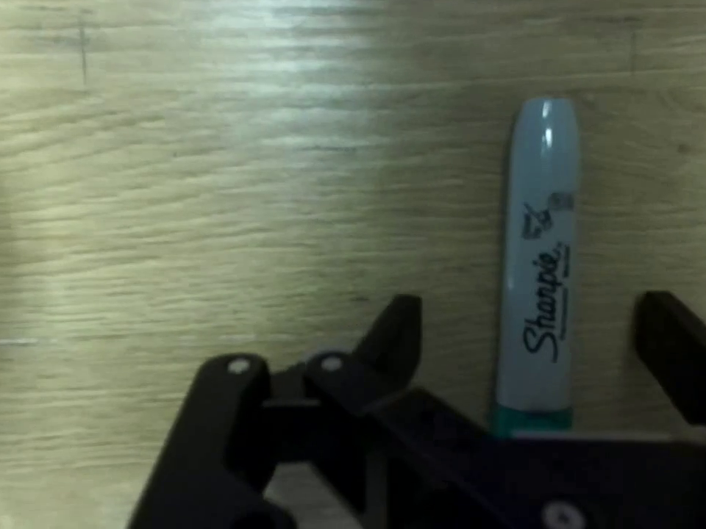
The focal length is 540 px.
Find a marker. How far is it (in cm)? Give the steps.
Location: (540, 293)
Edge pixels: (503, 266), (574, 268)
Span in pixels = √((574 − 503)² + (268 − 266)²) = 71 px
Actual span ≈ 2.0 cm
Distance = focal length × actual span ÷ span in pixels = 540 × 2.0 ÷ 71 = 15.2 cm
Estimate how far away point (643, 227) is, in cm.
16.5
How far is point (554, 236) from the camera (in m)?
0.152
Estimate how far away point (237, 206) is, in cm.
15.3
